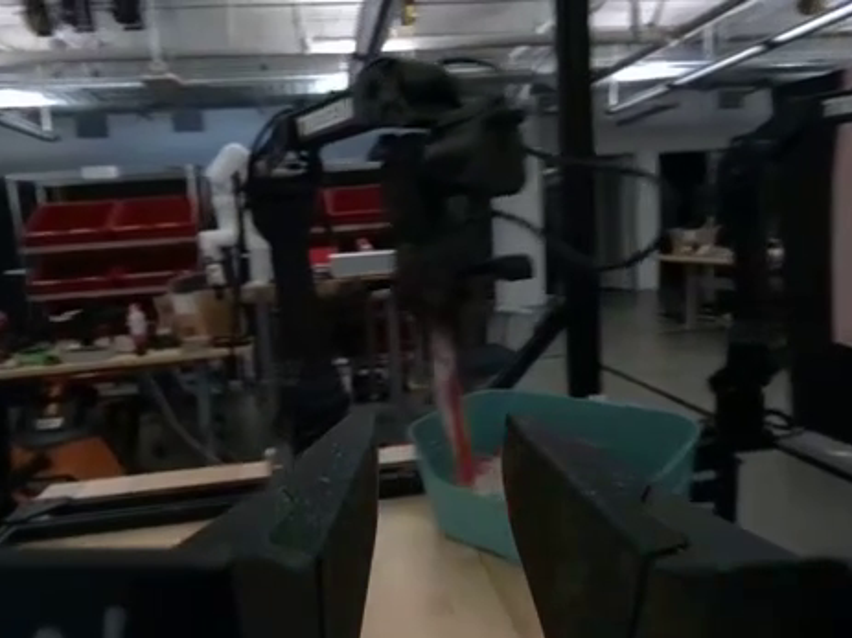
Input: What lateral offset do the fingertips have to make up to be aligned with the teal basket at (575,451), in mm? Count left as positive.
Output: -16
